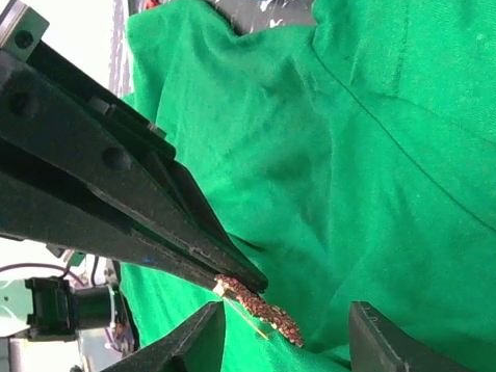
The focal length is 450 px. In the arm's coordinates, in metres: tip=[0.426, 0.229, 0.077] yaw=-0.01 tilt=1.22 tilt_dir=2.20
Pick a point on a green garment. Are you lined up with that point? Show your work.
Green garment: at (454, 155)
Spot straight below the gripper: (398, 297)
Offset right in the picture ≈ 0.026 m
Offset up in the picture ≈ 0.051 m
Picture right, in the arm's axes = (cos(yaw), sin(yaw)) = (cos(-0.01), sin(-0.01)) = (1.000, -0.010)
Picture up, in the arm's axes = (-sin(yaw), cos(yaw)) = (0.010, 1.000)
Move = offset right × picture right + offset up × picture up = 0.026 × (1.000, -0.010) + 0.051 × (0.010, 1.000) = (0.027, 0.051) m
New position = tip + move = (0.426, 0.229) + (0.027, 0.051) = (0.453, 0.280) m
Distance to move = √(0.027² + 0.051²) = 0.058 m
Lined up (within 0.02 m)? 0.058 ≥ 0.02, so no
